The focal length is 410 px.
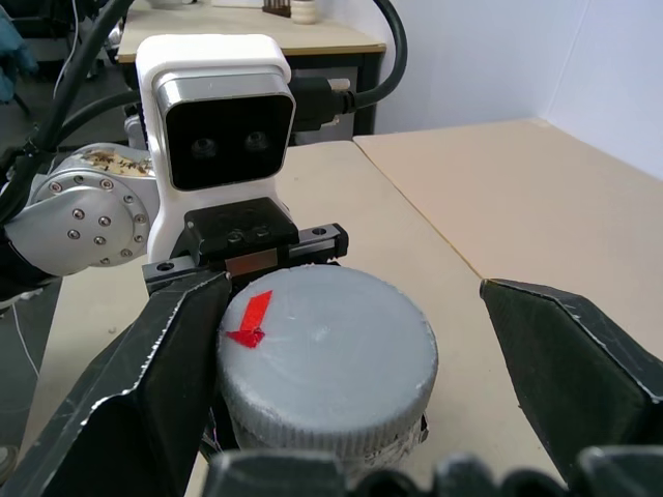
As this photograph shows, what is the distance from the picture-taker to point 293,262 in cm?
15.4

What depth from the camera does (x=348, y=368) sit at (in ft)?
0.265

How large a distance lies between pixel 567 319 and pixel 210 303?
0.228ft

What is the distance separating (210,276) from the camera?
9.4 centimetres

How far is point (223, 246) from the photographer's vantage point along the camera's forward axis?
13.5cm

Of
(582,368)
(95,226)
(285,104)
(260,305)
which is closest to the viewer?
(582,368)

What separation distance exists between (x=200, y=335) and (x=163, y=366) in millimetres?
18

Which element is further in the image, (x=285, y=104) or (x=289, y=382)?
(x=285, y=104)

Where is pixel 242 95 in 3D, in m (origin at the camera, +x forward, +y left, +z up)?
(0.120, 0.023, 0.045)

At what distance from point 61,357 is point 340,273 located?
29.6 centimetres

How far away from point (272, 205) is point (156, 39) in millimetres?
66

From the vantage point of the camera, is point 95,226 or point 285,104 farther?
point 95,226

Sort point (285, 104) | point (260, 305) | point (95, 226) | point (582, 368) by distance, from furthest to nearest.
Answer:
point (95, 226), point (285, 104), point (260, 305), point (582, 368)

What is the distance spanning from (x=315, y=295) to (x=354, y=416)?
1.26 inches

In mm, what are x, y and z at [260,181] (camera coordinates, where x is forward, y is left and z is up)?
(157, 24, 26)

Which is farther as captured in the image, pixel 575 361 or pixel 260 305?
pixel 260 305

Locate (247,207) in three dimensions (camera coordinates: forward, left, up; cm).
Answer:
(15.6, 2.9, 1.5)

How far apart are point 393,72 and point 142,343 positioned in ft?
0.477

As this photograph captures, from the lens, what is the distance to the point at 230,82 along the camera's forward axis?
12.1 cm

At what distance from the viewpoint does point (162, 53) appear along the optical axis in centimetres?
11.7

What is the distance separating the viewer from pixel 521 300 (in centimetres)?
8.6

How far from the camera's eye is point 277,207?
15.9 centimetres

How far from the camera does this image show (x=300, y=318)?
91 millimetres
